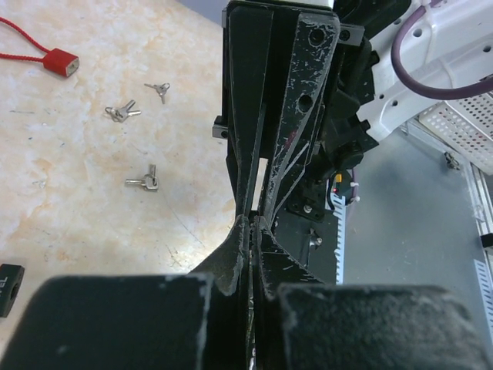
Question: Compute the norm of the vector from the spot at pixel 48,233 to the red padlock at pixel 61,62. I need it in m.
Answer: 0.231 m

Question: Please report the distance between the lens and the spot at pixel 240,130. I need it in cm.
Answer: 16.2 cm

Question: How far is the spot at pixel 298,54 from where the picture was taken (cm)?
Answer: 15.2 cm

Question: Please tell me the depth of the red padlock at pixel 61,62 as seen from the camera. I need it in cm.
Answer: 39.8 cm

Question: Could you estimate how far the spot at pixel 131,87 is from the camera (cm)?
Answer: 45.4 cm

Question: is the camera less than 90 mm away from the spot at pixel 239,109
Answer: no

